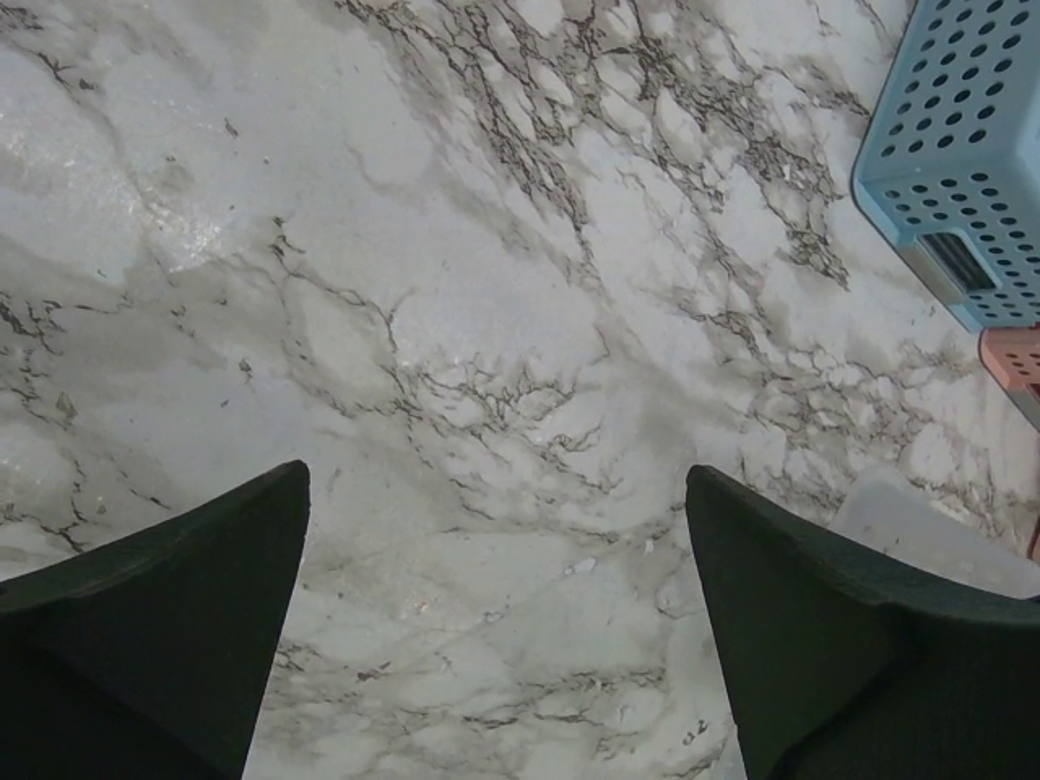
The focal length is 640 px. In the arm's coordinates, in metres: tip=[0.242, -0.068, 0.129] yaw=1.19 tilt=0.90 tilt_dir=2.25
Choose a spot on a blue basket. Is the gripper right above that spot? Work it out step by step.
Blue basket: pixel (948, 166)
Spot straight below the gripper: (349, 415)
Gap right in the picture: about 0.318 m
Gap up in the picture: about 0.122 m
Picture right, in the arm's axes = (cos(yaw), sin(yaw)) = (cos(1.19), sin(1.19)) = (0.372, 0.928)
Picture up, in the arm's axes = (-sin(yaw), cos(yaw)) = (-0.928, 0.372)
Move = gap right * picture right + gap up * picture up = 0.318 * (0.372, 0.928) + 0.122 * (-0.928, 0.372) = (0.005, 0.340) m
Target = tip + move = (0.242, -0.068) + (0.005, 0.340) = (0.247, 0.272) m
Length of the move = sqrt(0.005^2 + 0.340^2) = 0.340 m
Lined up (within 0.02 m)? 0.340 >= 0.02, so no
